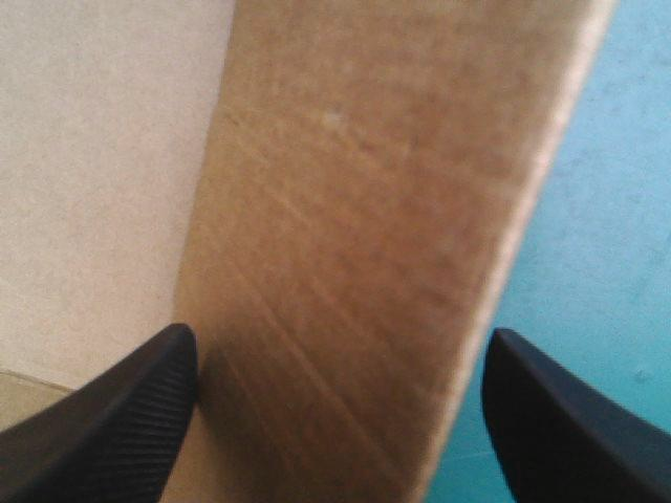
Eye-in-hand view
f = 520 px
The distance between the lens and pixel column 661, row 462 is 7.0cm.
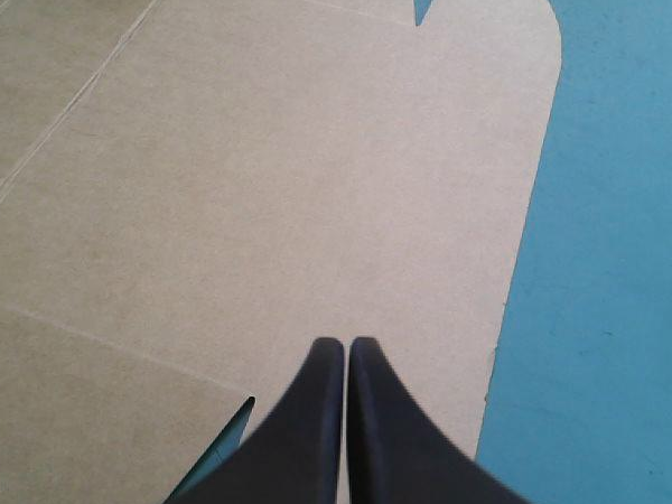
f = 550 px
The distance between the lens and pixel column 624, row 193 is 32.0cm.
